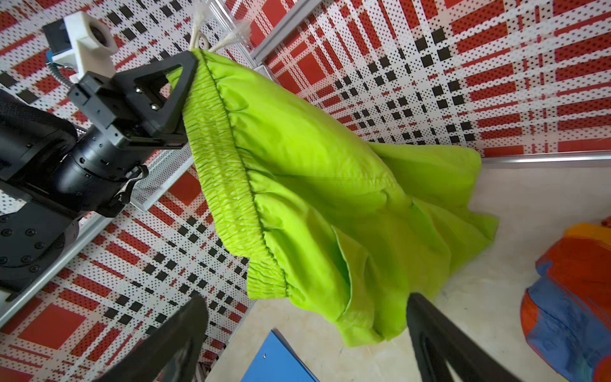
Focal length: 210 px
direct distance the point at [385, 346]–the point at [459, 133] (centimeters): 46.4
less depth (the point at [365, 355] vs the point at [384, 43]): point at [365, 355]
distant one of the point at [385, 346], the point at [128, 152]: point at [385, 346]
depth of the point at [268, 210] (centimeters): 21.6
